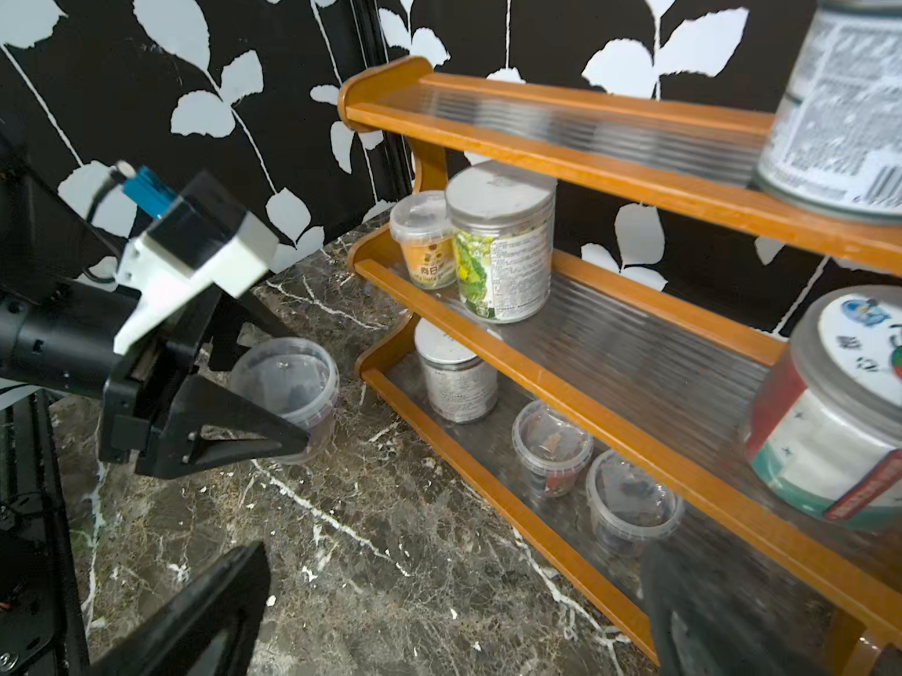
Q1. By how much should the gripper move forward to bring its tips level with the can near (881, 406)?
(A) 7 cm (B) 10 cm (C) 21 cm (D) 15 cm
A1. A

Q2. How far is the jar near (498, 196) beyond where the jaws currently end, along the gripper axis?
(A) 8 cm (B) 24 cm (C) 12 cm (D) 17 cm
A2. B

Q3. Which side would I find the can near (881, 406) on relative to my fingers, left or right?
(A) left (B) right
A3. B

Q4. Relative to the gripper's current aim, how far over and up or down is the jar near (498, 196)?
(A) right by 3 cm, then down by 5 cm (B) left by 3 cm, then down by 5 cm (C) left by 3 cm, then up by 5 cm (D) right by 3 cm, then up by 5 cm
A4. D

